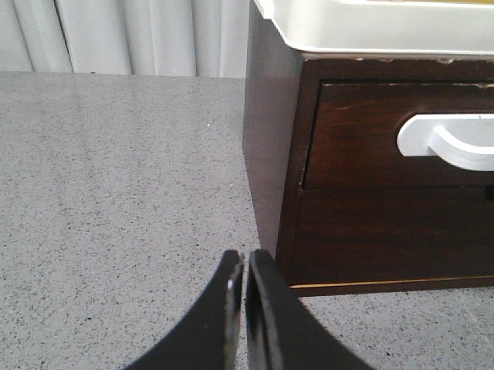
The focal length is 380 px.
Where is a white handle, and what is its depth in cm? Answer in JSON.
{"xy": [458, 138], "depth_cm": 24.4}
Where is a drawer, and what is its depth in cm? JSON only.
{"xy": [353, 153], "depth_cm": 24.9}
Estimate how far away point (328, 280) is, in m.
0.32
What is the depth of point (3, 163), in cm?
46.9
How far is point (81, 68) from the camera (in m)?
0.70
